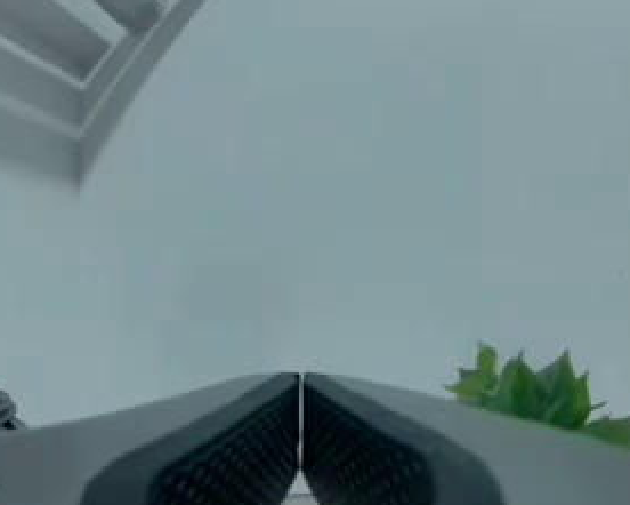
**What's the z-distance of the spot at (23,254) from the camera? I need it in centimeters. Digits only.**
58.2

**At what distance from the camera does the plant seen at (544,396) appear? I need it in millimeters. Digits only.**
349

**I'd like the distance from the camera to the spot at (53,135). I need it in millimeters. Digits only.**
700

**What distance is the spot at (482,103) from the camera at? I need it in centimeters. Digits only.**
48.2

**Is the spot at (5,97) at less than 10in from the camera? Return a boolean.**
false

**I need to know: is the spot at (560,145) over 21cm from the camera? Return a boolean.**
true

